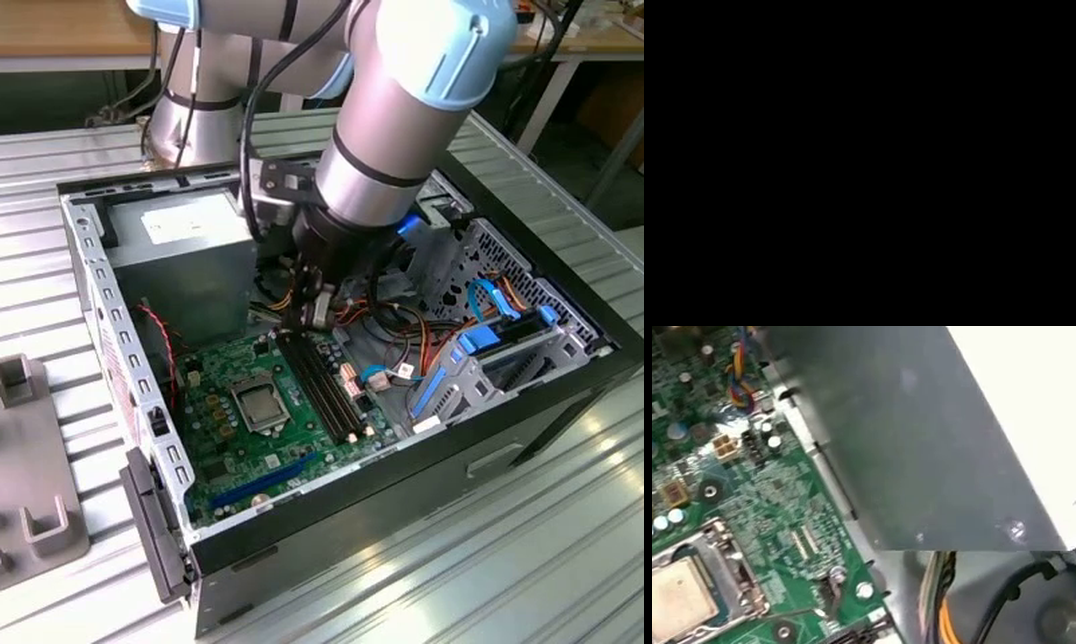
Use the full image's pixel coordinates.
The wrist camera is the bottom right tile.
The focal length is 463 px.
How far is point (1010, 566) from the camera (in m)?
0.244
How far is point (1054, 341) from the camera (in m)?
0.088
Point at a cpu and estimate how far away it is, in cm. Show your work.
Position in the image: (673, 599)
Endpoints: (654, 569), (687, 631)
Size in pixels = sqrt((687 - 654)^2 + (631 - 569)^2) = 70 px
Physical size ≈ 3.2 cm
Distance = focal length * physical size / size in pixels = 463 * 3.2 / 70 = 21.2 cm
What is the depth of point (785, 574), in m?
0.221
